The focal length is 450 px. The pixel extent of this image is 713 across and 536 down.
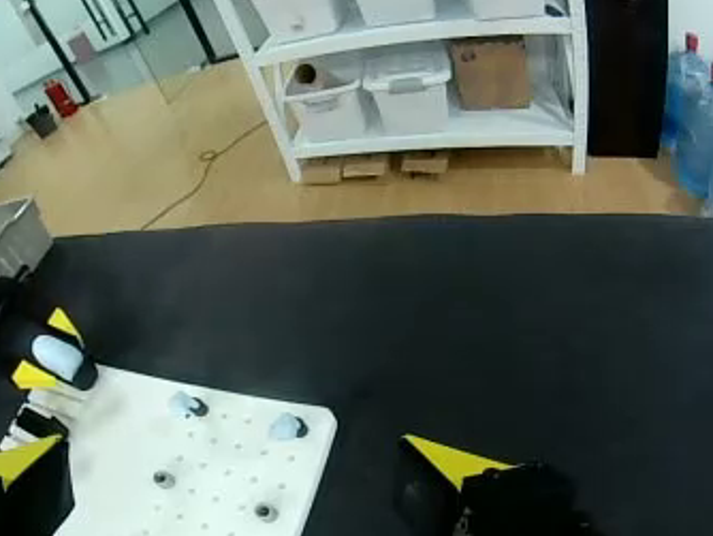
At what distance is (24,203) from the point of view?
49.9cm

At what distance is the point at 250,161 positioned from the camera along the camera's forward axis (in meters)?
2.033

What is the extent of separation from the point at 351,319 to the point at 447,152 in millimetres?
1437

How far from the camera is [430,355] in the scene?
0.311 meters

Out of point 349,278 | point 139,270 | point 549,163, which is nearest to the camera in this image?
point 349,278

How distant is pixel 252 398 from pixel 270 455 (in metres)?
0.049

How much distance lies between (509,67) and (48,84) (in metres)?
3.916

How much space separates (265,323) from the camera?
0.362 m

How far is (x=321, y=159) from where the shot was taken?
72.29 inches

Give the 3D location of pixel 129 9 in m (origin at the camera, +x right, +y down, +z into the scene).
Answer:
(-1.438, -1.821, 2.445)

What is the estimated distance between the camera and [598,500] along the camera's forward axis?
215 mm

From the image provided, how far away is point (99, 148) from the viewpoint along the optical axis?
266.2 centimetres

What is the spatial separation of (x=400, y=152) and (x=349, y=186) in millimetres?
262

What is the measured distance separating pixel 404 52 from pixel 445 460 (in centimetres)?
166.2

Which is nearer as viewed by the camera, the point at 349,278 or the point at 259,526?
the point at 259,526

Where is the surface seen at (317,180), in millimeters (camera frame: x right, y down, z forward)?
(-150, -347, 1768)

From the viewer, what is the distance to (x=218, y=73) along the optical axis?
3.021 meters

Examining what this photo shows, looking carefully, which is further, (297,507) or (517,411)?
(517,411)

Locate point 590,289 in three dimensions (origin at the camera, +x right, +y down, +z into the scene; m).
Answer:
(0.183, 0.014, 0.316)

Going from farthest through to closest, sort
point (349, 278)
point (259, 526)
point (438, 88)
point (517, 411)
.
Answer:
point (438, 88) > point (349, 278) > point (517, 411) > point (259, 526)

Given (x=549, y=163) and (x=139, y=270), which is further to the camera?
(x=549, y=163)

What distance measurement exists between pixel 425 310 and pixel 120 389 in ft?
0.843

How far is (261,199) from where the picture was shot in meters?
1.796
